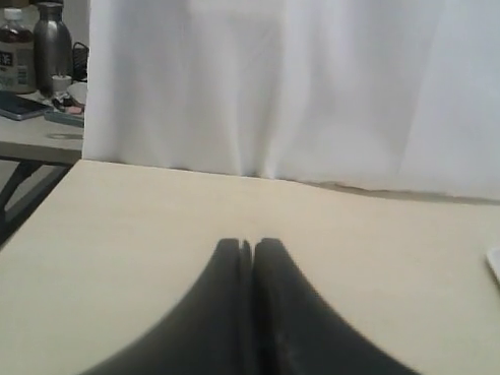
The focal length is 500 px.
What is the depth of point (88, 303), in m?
0.439
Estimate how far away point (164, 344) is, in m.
0.071
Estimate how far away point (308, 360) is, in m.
0.067
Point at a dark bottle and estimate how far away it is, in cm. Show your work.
Pixel: (15, 42)
Edges: (12, 8), (17, 92)
Size in pixels = sqrt((17 - 12)^2 + (92 - 8)^2) = 84 px
Actual size ≈ 15.7 cm
Depth = focal length * actual size / size in pixels = 500 * 15.7 / 84 = 93.5 cm
